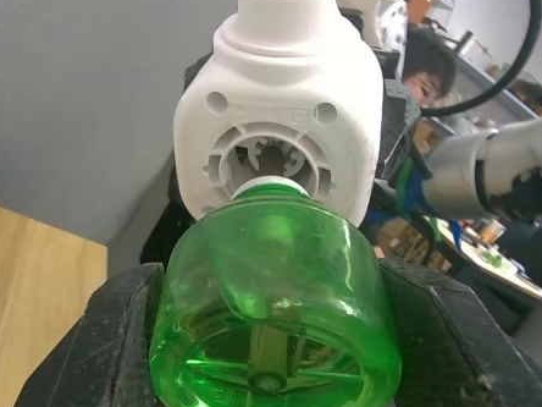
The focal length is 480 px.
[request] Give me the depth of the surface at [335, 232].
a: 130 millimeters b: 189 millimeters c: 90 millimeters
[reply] c
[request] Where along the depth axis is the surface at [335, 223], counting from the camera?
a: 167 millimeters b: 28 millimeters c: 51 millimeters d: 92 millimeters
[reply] d
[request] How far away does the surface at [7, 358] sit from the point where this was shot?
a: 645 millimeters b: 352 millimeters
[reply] b
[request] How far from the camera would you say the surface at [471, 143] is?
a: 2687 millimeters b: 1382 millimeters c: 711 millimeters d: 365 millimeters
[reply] d
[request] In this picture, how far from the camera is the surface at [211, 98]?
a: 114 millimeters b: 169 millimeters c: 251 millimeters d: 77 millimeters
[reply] a
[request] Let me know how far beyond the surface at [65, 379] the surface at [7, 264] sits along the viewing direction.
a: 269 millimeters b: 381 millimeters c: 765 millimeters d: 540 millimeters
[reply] b
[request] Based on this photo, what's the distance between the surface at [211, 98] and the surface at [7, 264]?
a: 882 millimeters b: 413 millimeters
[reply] b
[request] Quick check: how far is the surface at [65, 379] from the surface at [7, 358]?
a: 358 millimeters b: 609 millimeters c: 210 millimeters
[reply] a
